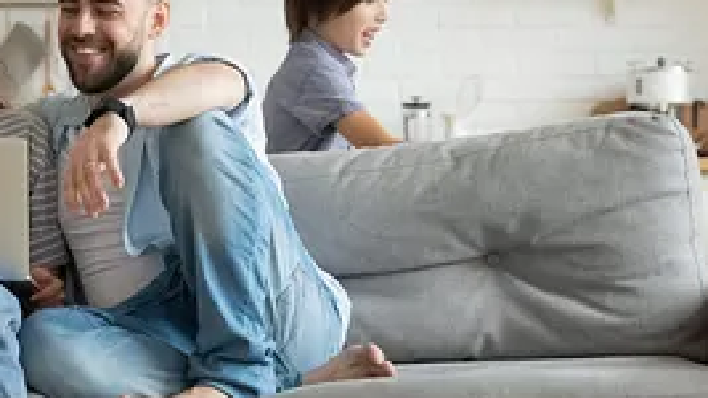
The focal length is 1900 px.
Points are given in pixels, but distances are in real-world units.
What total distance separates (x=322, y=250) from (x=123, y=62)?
1.45ft

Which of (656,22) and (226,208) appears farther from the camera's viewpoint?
(656,22)

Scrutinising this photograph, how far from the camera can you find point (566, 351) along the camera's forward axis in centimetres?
290

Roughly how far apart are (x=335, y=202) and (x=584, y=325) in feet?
1.41

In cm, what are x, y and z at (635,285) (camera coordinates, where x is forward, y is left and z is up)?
(288, -42, -13)

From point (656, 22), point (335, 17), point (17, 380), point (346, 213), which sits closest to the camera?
point (17, 380)

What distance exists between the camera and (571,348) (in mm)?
2900

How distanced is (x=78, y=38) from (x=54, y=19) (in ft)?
11.0

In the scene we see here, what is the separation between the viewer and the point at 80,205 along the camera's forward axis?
2513 millimetres

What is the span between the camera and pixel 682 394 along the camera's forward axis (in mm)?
2466

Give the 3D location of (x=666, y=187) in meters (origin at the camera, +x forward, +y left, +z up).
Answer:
(2.93, -0.48, 0.02)

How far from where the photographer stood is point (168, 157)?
2.62 m

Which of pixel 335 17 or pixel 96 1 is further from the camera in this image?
pixel 335 17

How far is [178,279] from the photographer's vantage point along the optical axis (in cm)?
273

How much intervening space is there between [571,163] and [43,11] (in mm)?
3537

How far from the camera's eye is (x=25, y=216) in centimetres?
249

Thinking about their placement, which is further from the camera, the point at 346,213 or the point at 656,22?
the point at 656,22

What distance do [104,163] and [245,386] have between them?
0.35 meters

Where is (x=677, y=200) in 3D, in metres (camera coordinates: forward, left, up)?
(2.93, -0.49, 0.00)

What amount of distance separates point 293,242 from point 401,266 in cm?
31

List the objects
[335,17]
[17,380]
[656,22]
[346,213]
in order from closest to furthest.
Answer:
[17,380], [346,213], [335,17], [656,22]

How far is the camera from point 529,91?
20.4 feet

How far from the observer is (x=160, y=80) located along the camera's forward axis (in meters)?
2.61
